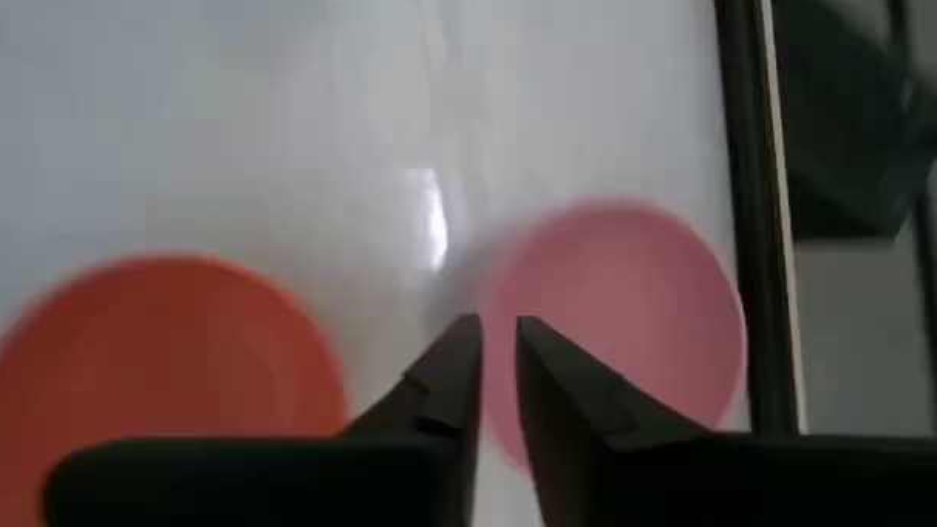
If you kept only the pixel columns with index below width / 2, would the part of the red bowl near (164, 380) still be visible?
yes

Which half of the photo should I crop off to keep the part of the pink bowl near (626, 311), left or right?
left

